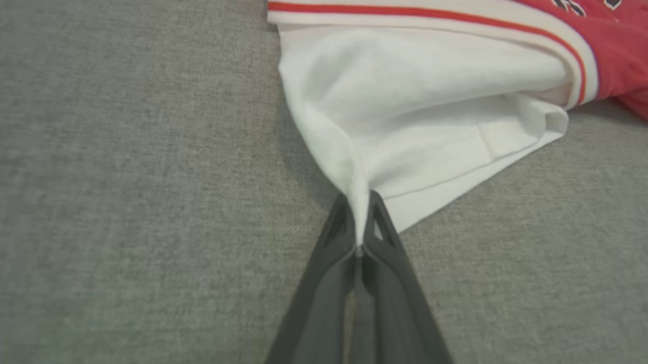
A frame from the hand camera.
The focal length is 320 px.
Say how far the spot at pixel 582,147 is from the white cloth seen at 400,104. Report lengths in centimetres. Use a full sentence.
The Euclidean distance from the spot at pixel 582,147 to the white cloth seen at 400,104 measures 8.9 cm.
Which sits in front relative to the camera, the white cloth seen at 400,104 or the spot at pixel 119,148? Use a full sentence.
The white cloth seen at 400,104 and the spot at pixel 119,148 differ in depth, and the closer of them is the spot at pixel 119,148.
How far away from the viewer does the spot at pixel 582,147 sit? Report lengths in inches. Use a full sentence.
In this image, the depth of the spot at pixel 582,147 is roughly 5.1 in.
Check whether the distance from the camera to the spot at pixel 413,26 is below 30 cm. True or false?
true
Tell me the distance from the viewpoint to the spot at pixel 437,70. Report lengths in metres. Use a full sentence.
Relative to the camera, the spot at pixel 437,70 sits at a depth of 0.112 m.
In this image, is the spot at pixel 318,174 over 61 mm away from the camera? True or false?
true
